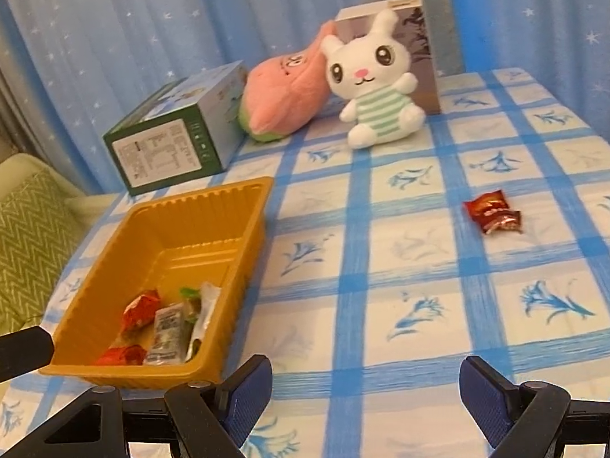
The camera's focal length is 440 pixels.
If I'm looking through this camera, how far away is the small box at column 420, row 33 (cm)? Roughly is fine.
58 cm
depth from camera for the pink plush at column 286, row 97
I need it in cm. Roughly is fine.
65 cm
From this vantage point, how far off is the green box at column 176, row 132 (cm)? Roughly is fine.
62 cm
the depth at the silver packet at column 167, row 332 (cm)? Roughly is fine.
39 cm
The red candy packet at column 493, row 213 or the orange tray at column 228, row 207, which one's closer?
the red candy packet
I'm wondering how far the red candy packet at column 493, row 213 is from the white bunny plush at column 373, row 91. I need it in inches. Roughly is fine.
10 in
